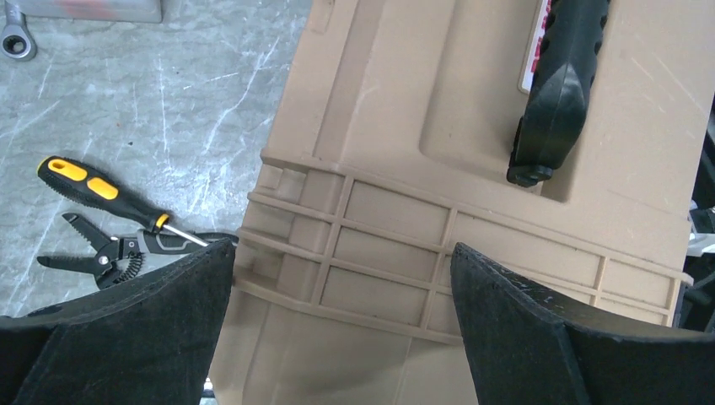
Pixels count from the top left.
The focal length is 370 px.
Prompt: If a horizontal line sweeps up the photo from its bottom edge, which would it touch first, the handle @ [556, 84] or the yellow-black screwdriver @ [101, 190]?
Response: the yellow-black screwdriver

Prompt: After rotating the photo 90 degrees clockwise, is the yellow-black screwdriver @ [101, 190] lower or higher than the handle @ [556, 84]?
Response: higher

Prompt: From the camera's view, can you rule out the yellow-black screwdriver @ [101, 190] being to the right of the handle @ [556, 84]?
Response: yes

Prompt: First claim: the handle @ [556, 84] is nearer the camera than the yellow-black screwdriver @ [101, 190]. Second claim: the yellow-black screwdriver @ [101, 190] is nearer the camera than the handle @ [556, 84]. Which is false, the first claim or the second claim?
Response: the second claim

